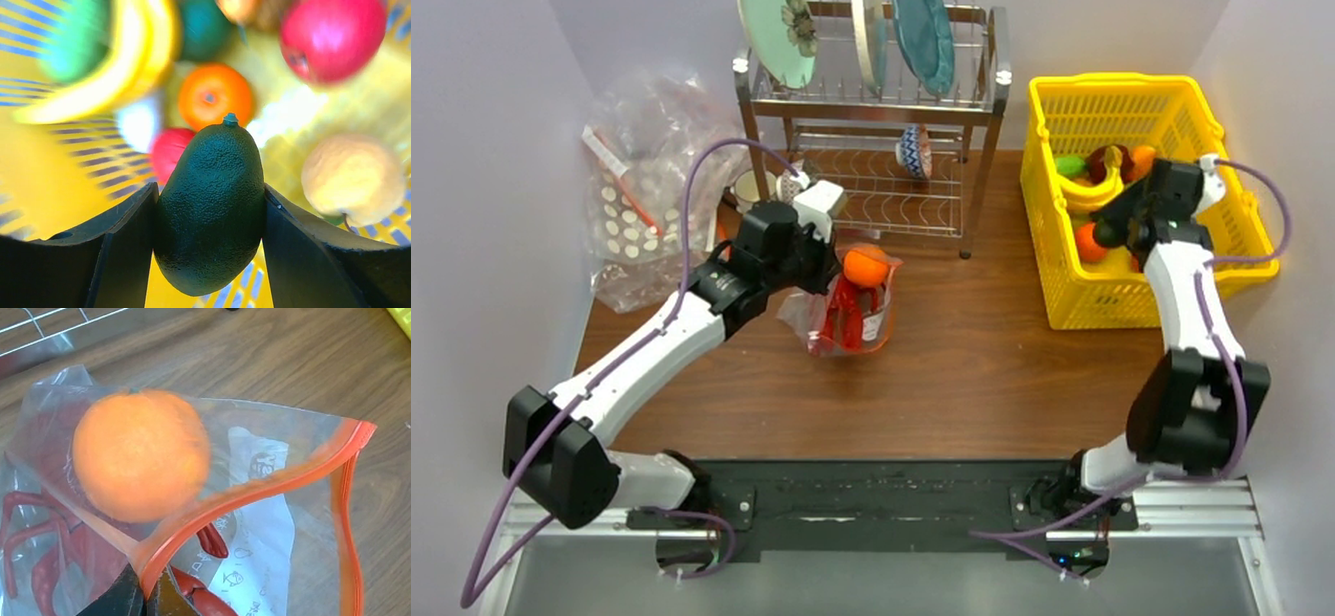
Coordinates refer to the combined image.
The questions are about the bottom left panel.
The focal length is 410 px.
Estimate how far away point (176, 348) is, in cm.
39.0
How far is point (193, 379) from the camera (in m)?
0.387
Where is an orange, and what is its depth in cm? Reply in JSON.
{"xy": [141, 454], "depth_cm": 20.0}
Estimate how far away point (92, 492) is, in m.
0.209
